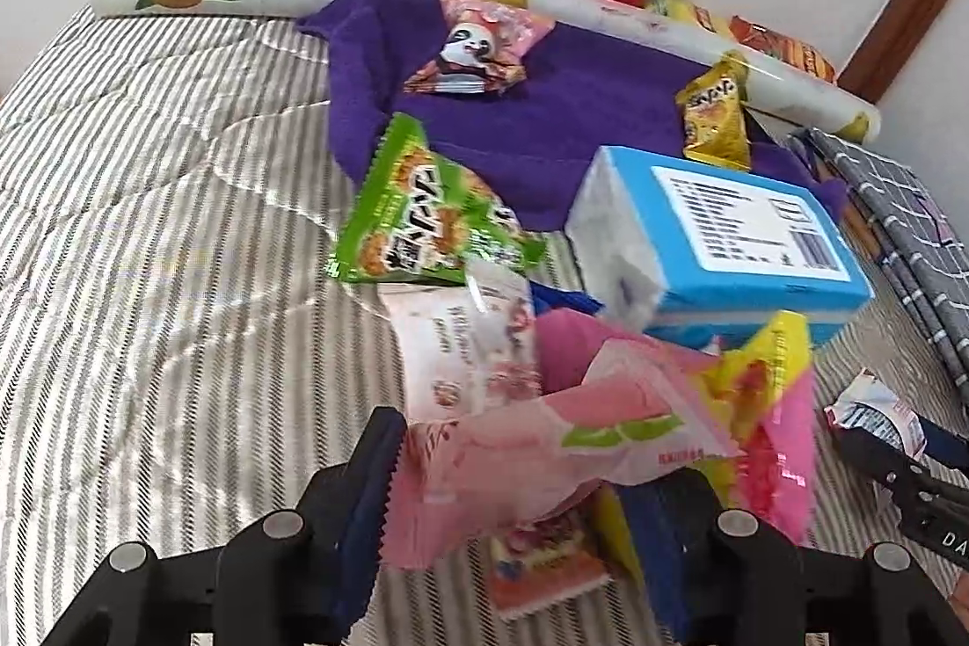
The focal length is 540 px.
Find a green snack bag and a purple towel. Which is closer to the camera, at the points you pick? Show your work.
Green snack bag: pixel (426, 214), depth ≈ 21.2 cm
Purple towel: pixel (593, 91), depth ≈ 40.8 cm
Comparison: 21.2 < 40.8
Closer to the camera: green snack bag
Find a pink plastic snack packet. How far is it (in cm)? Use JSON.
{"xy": [490, 39], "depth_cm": 31.8}
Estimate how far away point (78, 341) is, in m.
0.16
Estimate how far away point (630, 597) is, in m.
0.17
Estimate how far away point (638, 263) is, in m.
0.22
